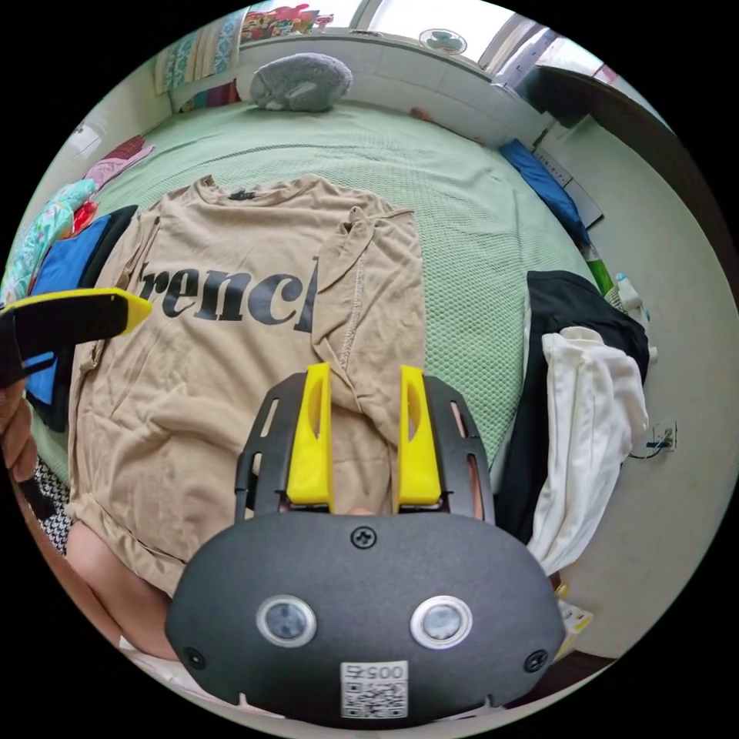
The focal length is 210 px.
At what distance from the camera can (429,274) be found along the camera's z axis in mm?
235

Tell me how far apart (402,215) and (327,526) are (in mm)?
343

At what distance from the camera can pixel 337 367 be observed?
188 millimetres

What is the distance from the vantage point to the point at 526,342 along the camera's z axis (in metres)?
0.220

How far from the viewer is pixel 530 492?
0.149 meters

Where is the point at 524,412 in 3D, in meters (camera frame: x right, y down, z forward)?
(0.156, 0.041, 0.184)

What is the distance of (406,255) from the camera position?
0.235 metres

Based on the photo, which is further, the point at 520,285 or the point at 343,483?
the point at 520,285

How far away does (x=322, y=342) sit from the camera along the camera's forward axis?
0.628ft

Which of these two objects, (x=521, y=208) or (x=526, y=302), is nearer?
(x=526, y=302)

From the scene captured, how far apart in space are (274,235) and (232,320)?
11.8 cm

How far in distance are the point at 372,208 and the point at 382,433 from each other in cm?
29.0

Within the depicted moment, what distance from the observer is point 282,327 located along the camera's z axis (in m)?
0.189

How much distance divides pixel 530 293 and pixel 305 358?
0.294 m

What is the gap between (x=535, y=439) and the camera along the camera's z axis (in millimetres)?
168

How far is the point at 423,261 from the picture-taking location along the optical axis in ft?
0.784

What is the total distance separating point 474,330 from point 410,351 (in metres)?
0.092

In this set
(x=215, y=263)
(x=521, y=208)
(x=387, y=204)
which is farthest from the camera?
(x=521, y=208)

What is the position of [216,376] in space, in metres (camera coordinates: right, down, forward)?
(-0.145, 0.004, 0.170)

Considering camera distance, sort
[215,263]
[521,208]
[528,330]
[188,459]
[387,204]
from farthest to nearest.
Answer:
[521,208]
[387,204]
[528,330]
[215,263]
[188,459]

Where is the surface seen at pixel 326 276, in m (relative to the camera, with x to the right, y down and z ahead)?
(-0.048, -0.100, 0.208)

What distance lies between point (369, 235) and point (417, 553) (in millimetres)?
289

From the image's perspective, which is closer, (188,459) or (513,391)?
(188,459)
